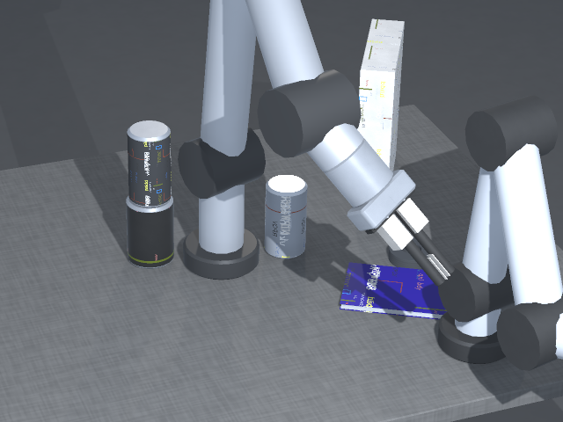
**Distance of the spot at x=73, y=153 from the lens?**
4.93 m

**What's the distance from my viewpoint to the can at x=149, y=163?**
2.53 m

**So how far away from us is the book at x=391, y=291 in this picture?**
2.57 m

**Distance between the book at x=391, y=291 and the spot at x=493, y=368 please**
0.23 m

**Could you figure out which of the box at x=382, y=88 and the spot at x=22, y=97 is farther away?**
The spot at x=22, y=97

